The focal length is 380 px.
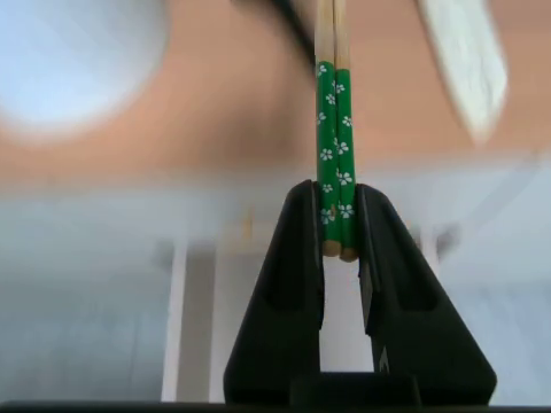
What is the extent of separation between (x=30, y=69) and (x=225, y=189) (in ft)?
0.548

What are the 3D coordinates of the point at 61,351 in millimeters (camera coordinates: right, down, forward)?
(-550, 376, 1034)

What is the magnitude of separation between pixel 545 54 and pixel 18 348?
50.03 inches

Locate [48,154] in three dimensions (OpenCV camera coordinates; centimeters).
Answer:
(-16.5, -3.8, 29.3)

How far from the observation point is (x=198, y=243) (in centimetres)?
50.4

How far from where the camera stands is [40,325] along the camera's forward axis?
3.496 feet

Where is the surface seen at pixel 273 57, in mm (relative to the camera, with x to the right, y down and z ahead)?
(-1, -119, 305)

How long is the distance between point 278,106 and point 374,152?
8.0cm

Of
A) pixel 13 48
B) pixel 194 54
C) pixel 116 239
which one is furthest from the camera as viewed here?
pixel 116 239

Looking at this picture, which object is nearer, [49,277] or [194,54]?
[194,54]

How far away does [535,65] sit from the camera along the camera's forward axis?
27.8cm

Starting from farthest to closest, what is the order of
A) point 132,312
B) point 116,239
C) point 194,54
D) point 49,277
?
1. point 132,312
2. point 49,277
3. point 116,239
4. point 194,54

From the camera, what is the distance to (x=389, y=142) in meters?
0.269

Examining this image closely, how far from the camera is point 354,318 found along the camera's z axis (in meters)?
0.605

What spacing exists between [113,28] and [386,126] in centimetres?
19.3

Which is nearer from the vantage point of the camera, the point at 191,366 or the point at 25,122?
the point at 25,122

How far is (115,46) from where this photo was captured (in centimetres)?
26.0

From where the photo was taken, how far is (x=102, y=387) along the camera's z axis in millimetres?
985

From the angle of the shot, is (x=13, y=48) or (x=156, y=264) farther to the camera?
(x=156, y=264)

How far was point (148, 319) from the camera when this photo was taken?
1022 millimetres

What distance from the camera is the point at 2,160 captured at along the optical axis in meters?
0.296

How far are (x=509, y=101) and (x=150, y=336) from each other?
0.976m

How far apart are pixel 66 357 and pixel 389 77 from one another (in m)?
1.083
